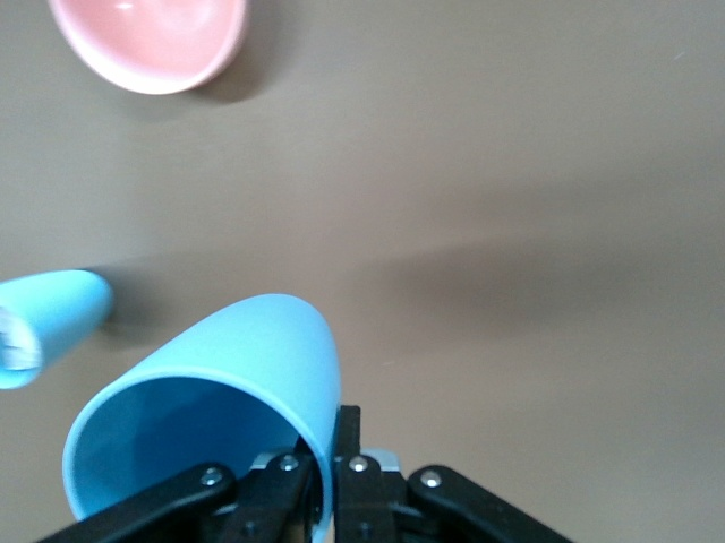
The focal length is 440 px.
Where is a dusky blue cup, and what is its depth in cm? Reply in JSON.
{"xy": [242, 385], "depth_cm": 11.2}
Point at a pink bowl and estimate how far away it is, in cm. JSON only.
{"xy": [150, 45], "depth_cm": 34.1}
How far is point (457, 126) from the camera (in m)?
0.35
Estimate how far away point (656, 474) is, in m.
0.42
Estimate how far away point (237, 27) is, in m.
0.30
